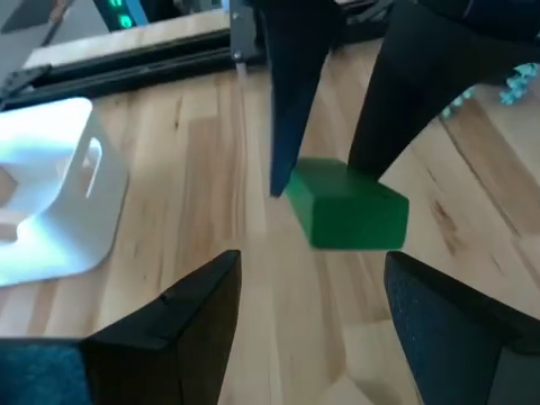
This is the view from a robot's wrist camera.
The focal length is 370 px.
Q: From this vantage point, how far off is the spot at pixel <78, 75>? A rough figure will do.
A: About 20 inches
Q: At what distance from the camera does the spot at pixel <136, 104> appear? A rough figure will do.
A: About 18 inches
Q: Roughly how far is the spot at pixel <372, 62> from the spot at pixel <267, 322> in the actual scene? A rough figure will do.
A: About 12 inches
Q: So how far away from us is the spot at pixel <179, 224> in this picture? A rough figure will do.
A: About 13 inches
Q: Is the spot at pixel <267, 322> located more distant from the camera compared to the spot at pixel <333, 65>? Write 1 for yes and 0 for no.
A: 0
